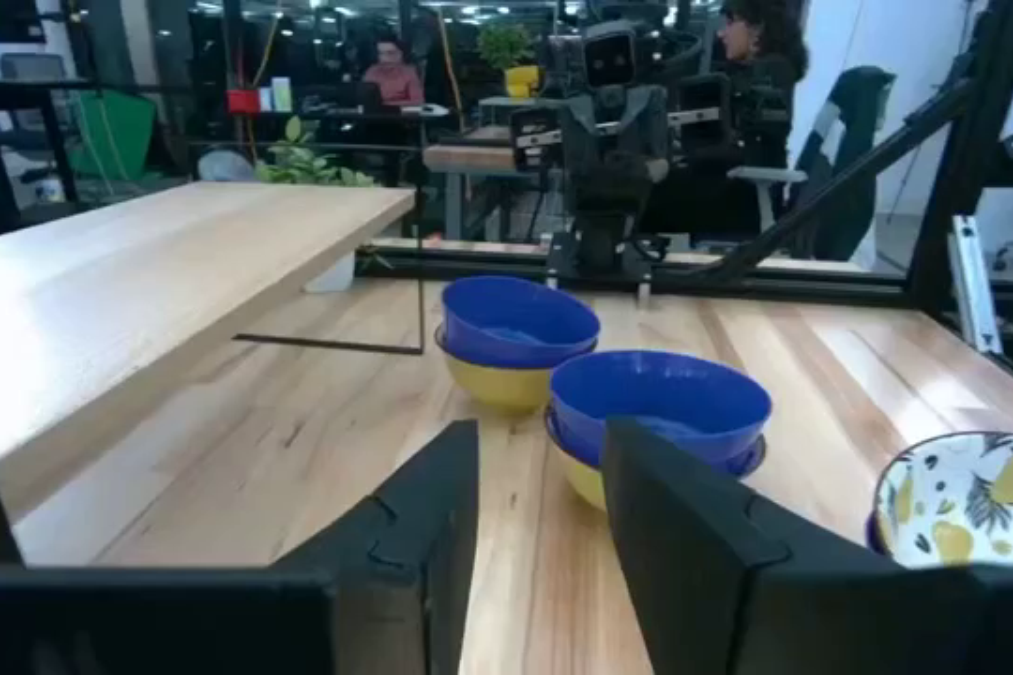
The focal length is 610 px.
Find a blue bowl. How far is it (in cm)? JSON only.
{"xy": [700, 404], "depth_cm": 36.9}
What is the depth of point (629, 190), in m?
0.662
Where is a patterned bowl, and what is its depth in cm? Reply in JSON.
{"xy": [980, 503], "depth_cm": 29.5}
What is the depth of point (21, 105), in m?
3.398
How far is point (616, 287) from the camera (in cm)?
73.2
